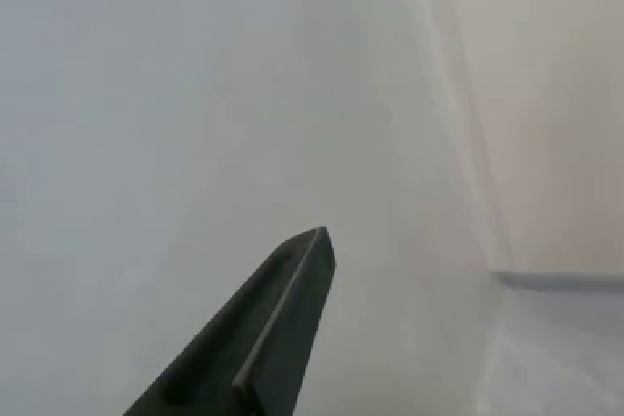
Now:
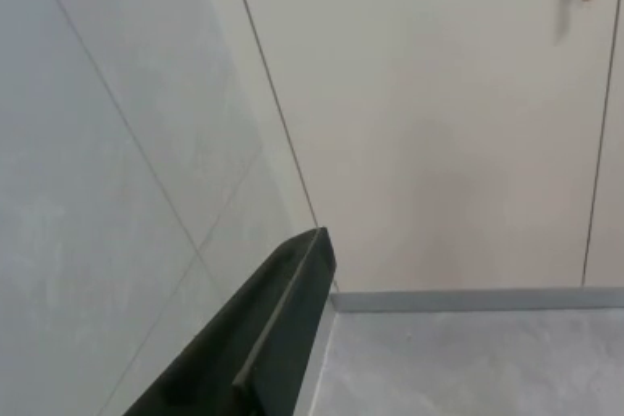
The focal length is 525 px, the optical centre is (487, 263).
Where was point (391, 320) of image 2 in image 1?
[555, 297]
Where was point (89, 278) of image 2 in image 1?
[340, 274]
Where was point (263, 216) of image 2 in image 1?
[454, 208]
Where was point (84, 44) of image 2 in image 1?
[339, 88]
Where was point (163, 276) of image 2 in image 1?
[385, 268]
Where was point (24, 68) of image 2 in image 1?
[305, 117]
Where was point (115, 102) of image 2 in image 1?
[357, 131]
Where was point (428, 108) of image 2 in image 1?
[608, 113]
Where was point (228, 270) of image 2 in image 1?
[428, 258]
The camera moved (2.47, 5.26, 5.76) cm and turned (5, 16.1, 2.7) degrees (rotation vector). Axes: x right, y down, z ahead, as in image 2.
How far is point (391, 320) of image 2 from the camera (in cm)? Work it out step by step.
Match in image 1: (555, 297)
Lens distortion: small
Without the rotation = (555, 297) rotated by (-5, -16.1, -2.7) degrees = (409, 344)
Parallax in y = 344 - 320 = 24 px
Pixels from centre = 344 - 263 = 81 px
Depth = (focal length * move down - pixels from centre * move ahead) / parallax = (525 * 5.26 - 81 * 5.76) / 24 = (2761.5 - 466.56) / 24 = 2294.94 / 24 = 95.6 cm
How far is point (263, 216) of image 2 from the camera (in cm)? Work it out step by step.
Match in image 1: (454, 208)
Lens distortion: small
Without the rotation = (454, 208) rotated by (-5, -16.1, -2.7) degrees = (298, 258)
Parallax in y = 258 - 216 = 42 px
Pixels from centre = 258 - 263 = -5 px
Depth = (focal length * move down - pixels from centre * move ahead) / parallax = (525 * 5.26 - (-5) * 5.76) / 42 = (2761.5 - (-28.8)) / 42 = 2790.3 / 42 = 66.4 cm
